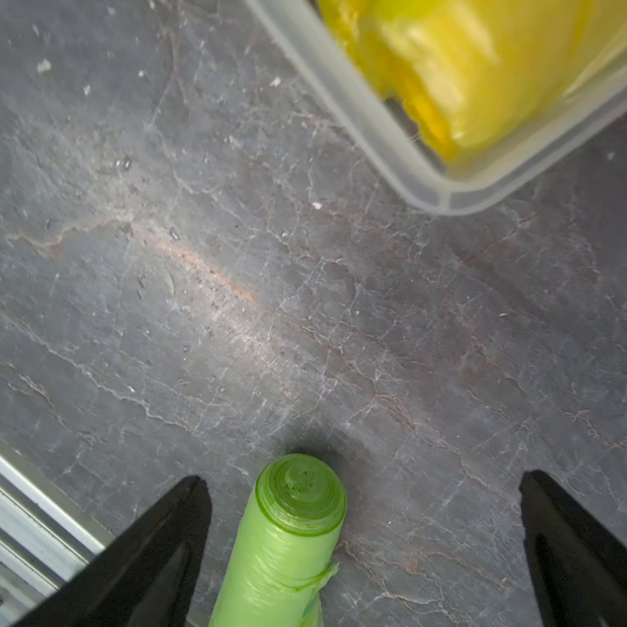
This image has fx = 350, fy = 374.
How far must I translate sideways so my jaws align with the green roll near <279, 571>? 3.9 cm left
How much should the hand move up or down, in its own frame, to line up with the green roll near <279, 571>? 9.3 cm down
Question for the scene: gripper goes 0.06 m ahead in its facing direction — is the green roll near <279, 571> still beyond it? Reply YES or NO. NO
